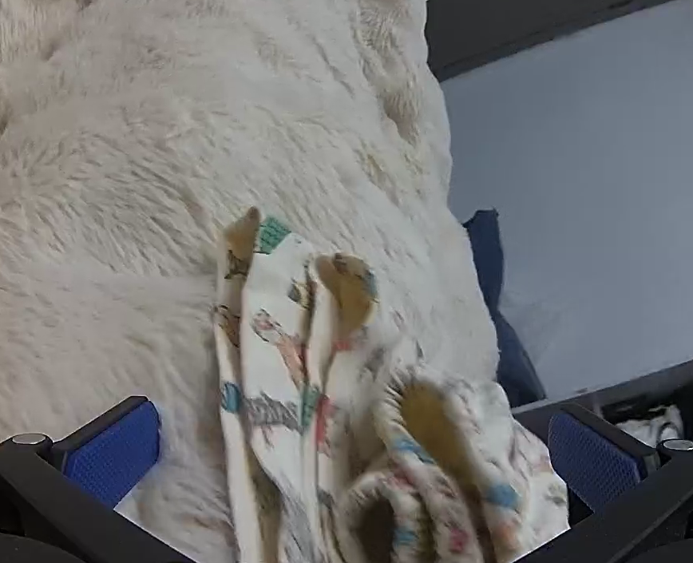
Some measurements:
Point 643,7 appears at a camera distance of 220 centimeters.
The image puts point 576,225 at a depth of 203 centimeters.
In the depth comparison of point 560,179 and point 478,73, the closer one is point 560,179.
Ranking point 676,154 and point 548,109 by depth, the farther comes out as point 548,109.
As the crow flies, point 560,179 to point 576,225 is 20 centimeters.
